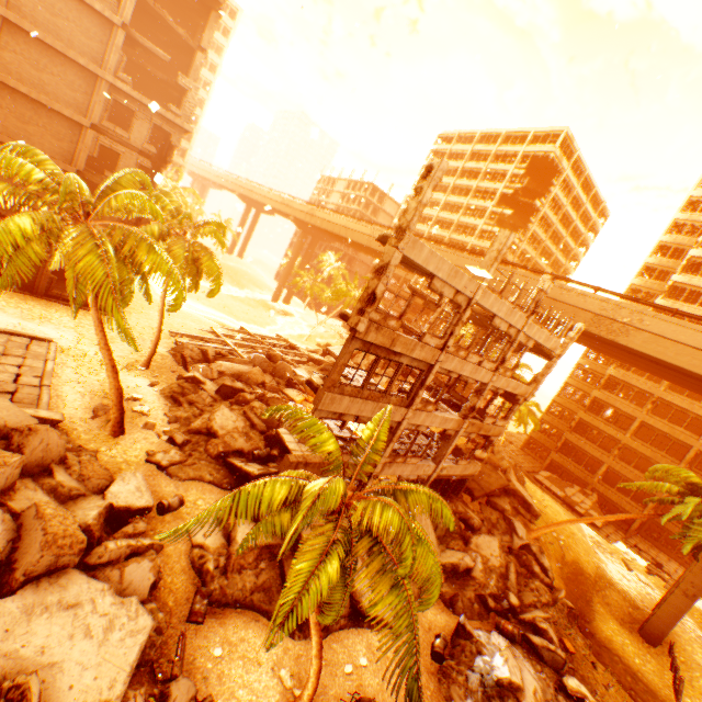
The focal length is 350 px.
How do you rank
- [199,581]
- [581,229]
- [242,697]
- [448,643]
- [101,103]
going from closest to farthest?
1. [242,697]
2. [199,581]
3. [448,643]
4. [101,103]
5. [581,229]

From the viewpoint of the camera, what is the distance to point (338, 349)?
41938mm

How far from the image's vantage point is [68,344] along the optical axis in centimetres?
2091

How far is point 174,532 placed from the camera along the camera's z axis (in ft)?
21.8

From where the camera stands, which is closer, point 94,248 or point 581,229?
point 94,248

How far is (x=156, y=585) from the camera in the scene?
1115 cm

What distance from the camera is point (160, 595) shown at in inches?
437

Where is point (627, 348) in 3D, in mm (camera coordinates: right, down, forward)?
(20947, -207, 26547)

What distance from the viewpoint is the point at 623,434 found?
3884 cm

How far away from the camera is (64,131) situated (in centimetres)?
2239

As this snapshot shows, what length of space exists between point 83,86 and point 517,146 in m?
55.2

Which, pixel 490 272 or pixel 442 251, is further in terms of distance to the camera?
pixel 442 251

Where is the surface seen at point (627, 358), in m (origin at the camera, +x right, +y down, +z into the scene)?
(24.55, 0.63, 31.11)

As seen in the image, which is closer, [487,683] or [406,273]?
[487,683]

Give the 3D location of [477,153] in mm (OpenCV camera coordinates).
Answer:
(21442, -33509, 59406)

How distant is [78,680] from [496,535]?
20648 mm

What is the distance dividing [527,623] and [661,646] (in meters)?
18.3

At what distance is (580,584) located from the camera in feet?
86.4

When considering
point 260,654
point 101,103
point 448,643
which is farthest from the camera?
point 101,103

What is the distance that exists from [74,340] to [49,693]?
19631mm

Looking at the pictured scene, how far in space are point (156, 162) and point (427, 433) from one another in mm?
29706

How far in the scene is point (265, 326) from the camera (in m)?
58.6

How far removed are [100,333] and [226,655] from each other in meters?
13.0
